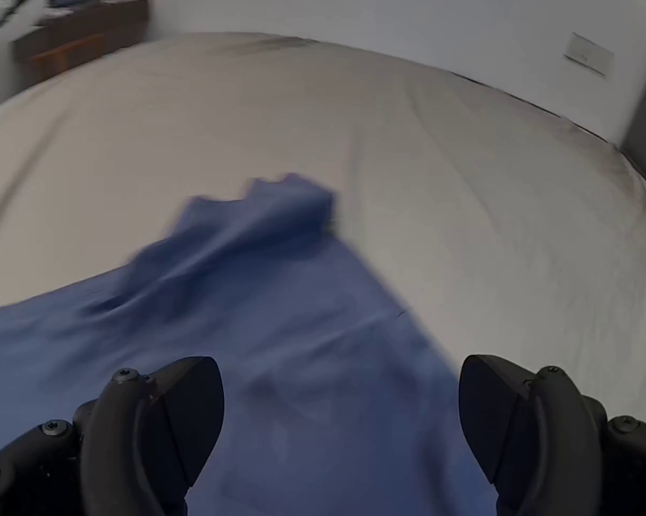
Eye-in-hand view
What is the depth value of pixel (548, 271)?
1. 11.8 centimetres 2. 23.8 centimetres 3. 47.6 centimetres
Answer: 2
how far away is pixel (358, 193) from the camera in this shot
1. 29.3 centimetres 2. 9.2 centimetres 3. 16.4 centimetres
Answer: 1
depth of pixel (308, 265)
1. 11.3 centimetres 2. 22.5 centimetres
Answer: 2
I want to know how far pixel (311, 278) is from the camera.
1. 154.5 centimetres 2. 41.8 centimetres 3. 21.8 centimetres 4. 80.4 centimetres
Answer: 3
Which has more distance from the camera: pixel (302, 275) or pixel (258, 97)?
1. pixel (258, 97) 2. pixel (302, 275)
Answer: 1
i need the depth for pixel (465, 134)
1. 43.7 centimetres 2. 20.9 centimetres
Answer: 1
